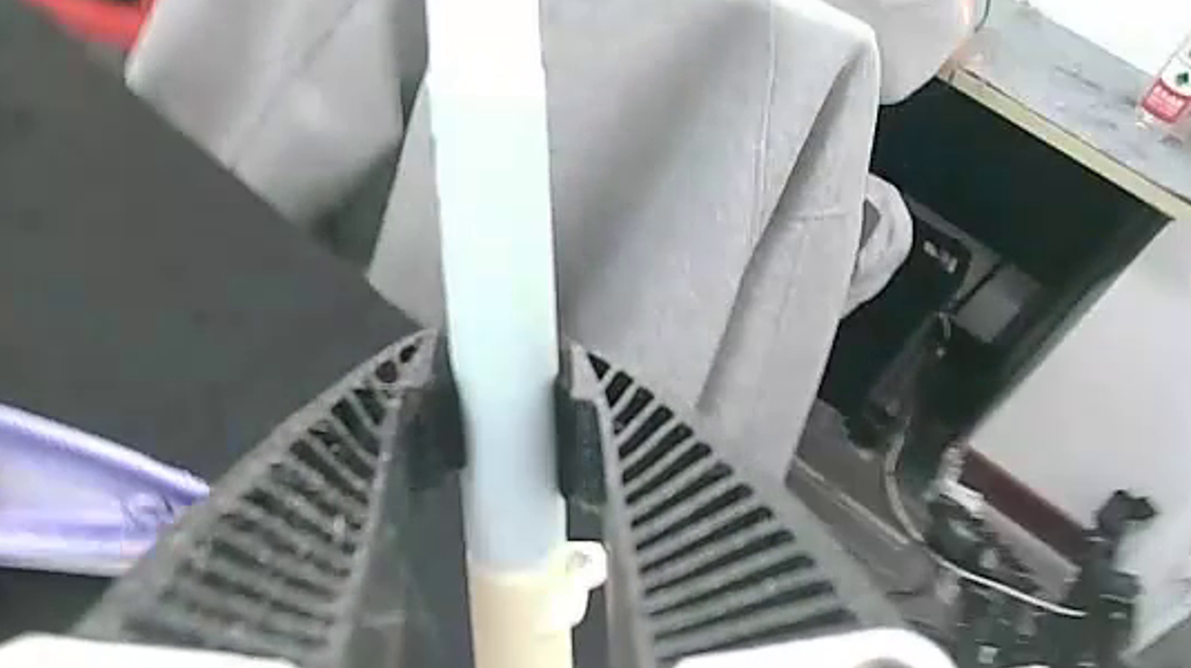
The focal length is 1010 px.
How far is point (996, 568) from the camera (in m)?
1.58
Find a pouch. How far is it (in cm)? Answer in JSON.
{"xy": [5, 482], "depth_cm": 27.6}
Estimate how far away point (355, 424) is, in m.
0.12
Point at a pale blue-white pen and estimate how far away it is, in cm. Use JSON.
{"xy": [497, 248], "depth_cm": 12.6}
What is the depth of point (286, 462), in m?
0.10
